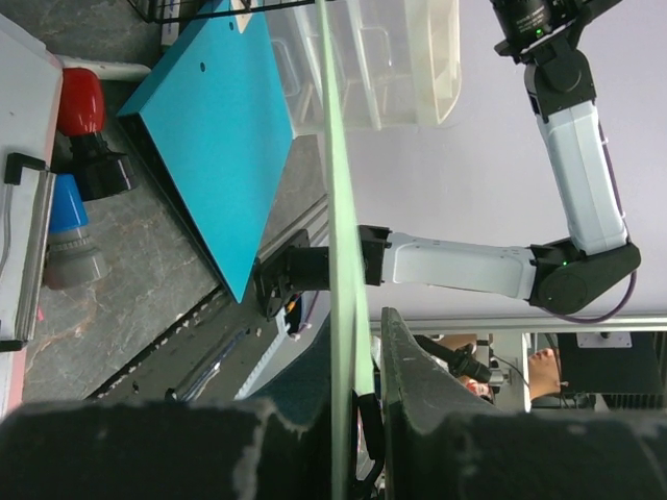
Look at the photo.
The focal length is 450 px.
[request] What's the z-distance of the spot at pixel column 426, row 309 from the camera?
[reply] approx. 959 mm
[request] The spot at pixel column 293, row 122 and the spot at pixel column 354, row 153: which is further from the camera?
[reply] the spot at pixel column 354, row 153
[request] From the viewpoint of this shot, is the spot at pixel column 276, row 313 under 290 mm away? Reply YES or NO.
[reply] NO
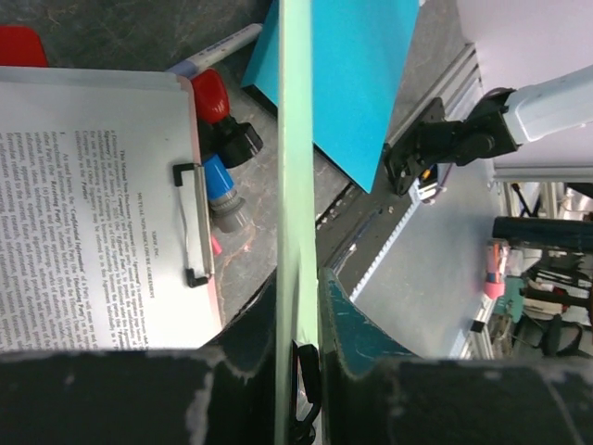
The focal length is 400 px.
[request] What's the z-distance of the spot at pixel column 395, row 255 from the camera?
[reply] approx. 597 mm
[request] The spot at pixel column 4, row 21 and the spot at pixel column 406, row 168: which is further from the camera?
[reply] the spot at pixel column 406, row 168
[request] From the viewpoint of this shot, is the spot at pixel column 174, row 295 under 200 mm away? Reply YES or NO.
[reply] NO
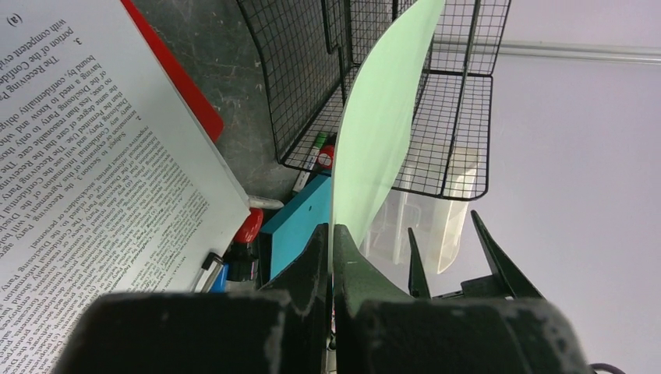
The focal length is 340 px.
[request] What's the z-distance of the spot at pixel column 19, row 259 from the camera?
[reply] approx. 152 mm
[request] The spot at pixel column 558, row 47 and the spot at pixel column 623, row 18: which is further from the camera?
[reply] the spot at pixel column 558, row 47
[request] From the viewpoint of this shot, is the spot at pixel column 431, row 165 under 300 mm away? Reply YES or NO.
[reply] NO
